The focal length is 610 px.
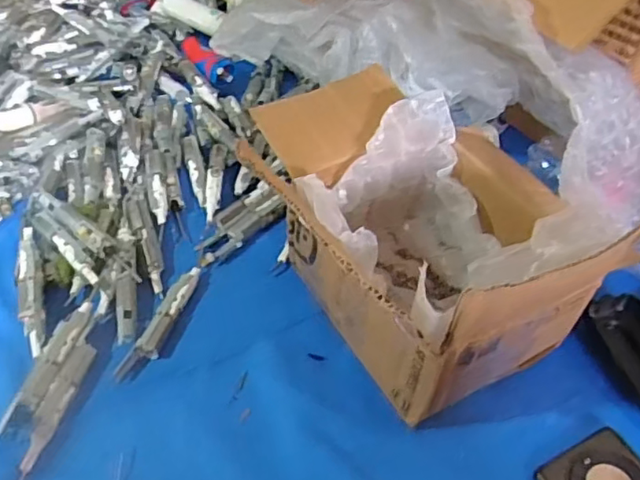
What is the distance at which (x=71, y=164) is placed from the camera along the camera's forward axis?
638mm

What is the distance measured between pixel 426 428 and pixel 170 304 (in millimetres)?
233

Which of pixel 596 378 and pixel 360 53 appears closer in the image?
pixel 596 378

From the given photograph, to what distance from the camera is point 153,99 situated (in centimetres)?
72.7

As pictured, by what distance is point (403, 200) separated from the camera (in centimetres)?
55.5

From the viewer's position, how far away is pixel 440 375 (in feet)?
1.369

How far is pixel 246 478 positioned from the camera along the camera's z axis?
1.420ft

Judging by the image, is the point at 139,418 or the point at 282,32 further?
the point at 282,32

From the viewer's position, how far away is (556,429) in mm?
461

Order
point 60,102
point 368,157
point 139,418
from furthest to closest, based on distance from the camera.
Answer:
point 60,102, point 368,157, point 139,418

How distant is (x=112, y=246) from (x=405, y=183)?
0.877 feet

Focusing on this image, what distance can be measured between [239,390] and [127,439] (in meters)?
0.091

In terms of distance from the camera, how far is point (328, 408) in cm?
46.7

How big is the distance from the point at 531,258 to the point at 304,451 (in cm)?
21.0

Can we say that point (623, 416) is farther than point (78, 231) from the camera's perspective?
No

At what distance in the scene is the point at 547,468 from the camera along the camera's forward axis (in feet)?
1.450

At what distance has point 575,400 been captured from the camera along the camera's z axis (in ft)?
1.567

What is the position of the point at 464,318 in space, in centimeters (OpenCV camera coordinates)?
(8.5, 4.6, 36.5)

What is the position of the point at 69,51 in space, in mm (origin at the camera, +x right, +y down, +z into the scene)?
(-311, -234, 742)

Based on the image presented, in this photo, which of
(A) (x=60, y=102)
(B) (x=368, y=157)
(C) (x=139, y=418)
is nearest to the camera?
(C) (x=139, y=418)

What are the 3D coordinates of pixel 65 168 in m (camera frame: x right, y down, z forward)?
(-0.270, -0.076, 0.634)

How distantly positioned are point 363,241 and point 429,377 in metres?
0.108

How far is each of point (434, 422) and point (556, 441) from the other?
0.285 feet
